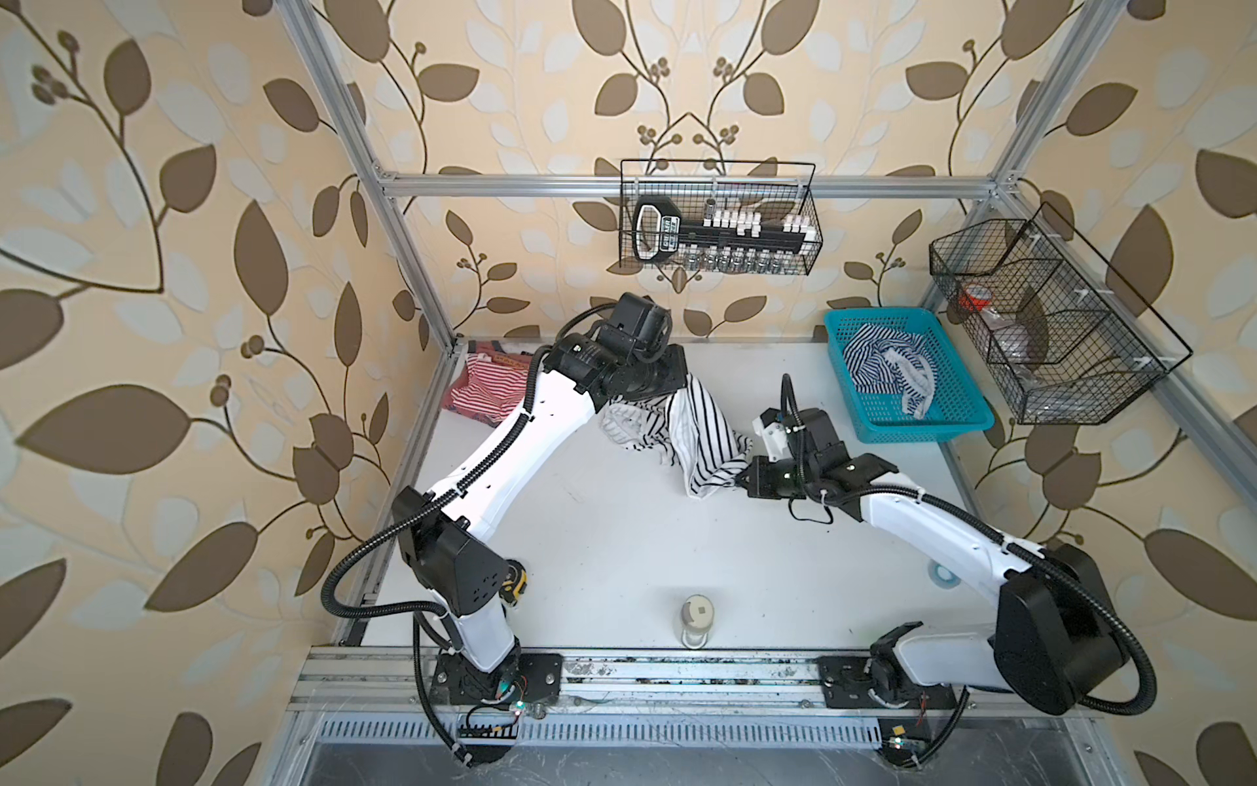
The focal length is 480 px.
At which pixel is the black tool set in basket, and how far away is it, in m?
(713, 237), 0.851 m
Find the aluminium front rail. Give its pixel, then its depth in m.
(608, 699), 0.741 m
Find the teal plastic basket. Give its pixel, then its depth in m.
(906, 378), 1.094 m
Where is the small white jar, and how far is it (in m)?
(698, 612), 0.722 m
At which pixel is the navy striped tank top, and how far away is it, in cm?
(879, 360), 113.8 cm
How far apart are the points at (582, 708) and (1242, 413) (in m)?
0.928
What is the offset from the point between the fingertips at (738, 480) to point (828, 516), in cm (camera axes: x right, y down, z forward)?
10.4, 2.4, -15.1
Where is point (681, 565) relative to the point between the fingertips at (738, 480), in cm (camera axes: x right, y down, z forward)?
-9.9, 16.5, 3.6
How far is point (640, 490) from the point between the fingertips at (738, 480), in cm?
21.2
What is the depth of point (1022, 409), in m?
0.673
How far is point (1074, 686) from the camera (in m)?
0.415
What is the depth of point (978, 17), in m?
0.743
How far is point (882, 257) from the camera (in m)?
1.077
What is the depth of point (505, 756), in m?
0.693
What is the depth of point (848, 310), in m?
1.154
